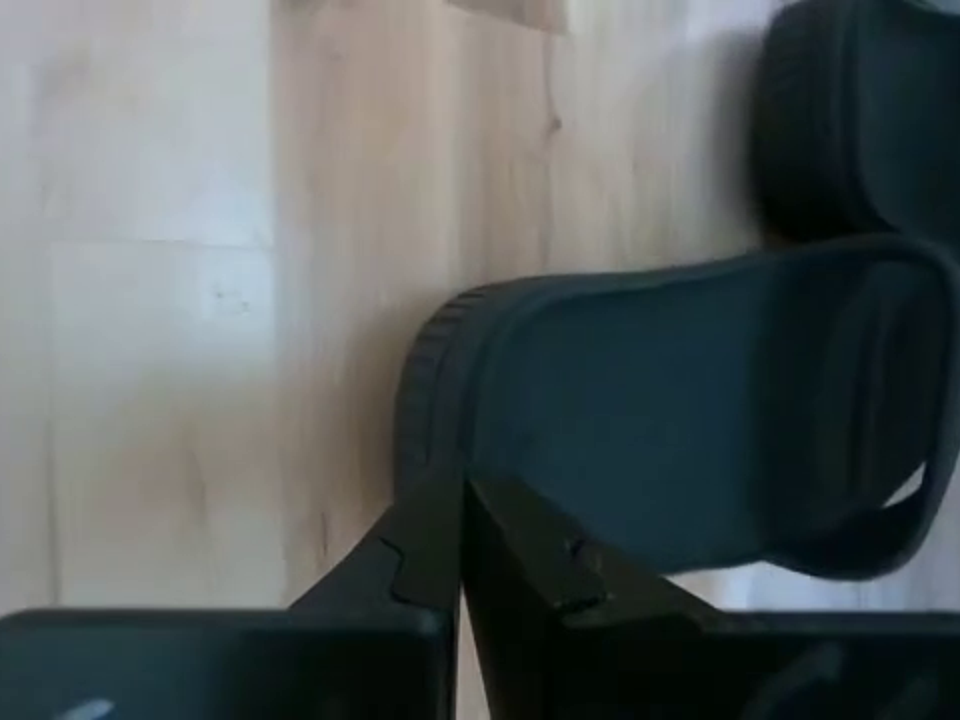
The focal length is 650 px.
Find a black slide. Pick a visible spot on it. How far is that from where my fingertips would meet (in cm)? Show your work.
Where the fingertips would meet: pixel (457, 474), depth ≈ 10.9 cm
Black slide: pixel (717, 401), depth ≈ 18.6 cm
Forward = object depth - fingertip depth = 18.6 - 10.9 = 7.7 cm
Right of the fingertips ≈ 8.2 cm
Down from the fingertips ≈ -0.8 cm
Total distance = √(forward² + right² + down²) = √(7.7² + 8.2² + (-0.8)²) = 11.3 cm
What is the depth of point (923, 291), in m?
0.210
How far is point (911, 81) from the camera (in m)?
0.219
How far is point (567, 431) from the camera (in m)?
0.160
